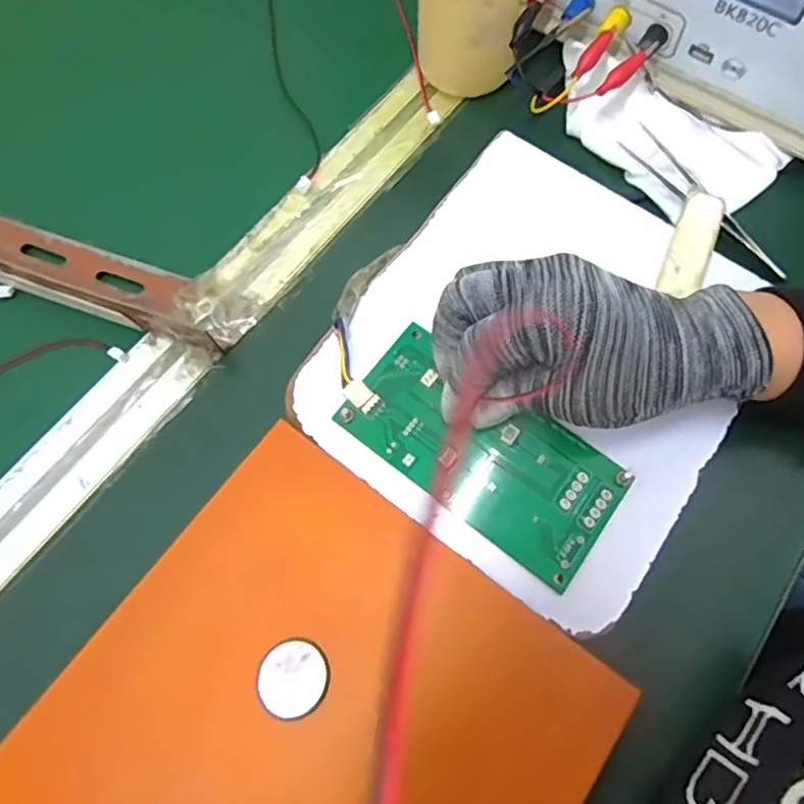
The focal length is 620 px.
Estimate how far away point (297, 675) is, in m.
0.255
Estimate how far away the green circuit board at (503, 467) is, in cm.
29.6
